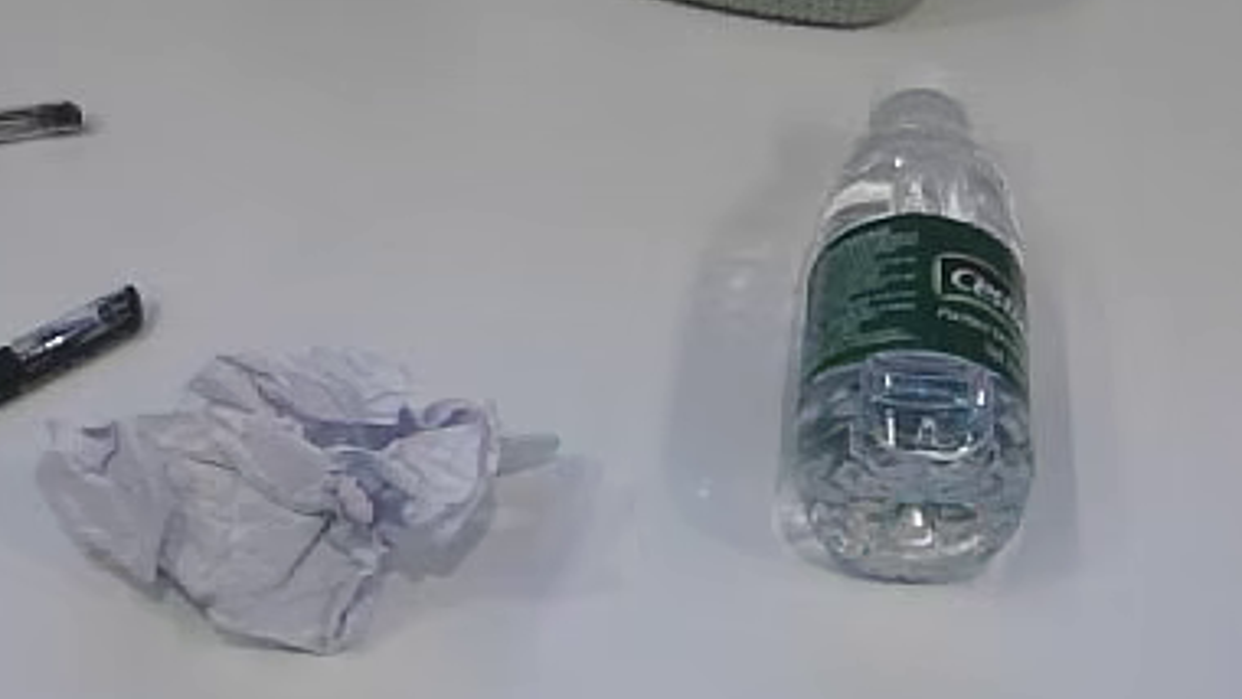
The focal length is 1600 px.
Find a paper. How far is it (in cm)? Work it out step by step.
Location: (302, 485)
Edges: (225, 627), (340, 353)
Size in pixels = √((340 - 225)² + (627 - 353)²) = 297 px
True size ≈ 7.0 cm
Distance from the camera = focal length × true size / size in pixels = 1600 × 7.0 / 297 = 37.7 cm
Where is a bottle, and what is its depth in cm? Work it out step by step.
Location: (910, 429)
Edges: (802, 334), (1024, 334)
Size in pixels = 1024 - 802 = 222 px
True size ≈ 5.7 cm
Distance from the camera = focal length × true size / size in pixels = 1600 × 5.7 / 222 = 41.1 cm
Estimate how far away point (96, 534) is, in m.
0.383
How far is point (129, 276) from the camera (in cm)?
47.2
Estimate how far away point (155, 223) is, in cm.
48.7
